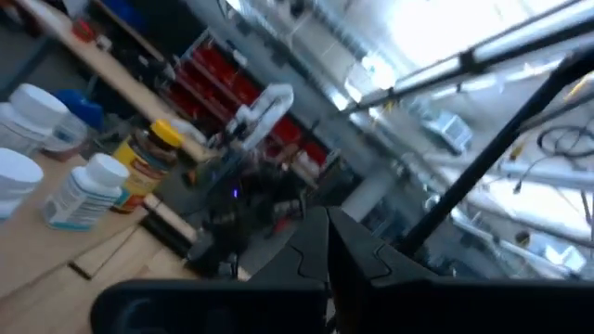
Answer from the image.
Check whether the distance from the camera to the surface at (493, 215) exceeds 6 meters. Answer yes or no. No.
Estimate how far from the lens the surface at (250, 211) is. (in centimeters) Approx. 59.9 centimeters.
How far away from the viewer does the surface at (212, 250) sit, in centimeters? Approx. 75.2 centimeters.
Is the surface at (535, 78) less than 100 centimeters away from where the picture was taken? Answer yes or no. No.
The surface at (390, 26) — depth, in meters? Approx. 3.494 meters.
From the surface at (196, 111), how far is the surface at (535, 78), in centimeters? Approx. 391.9 centimeters.
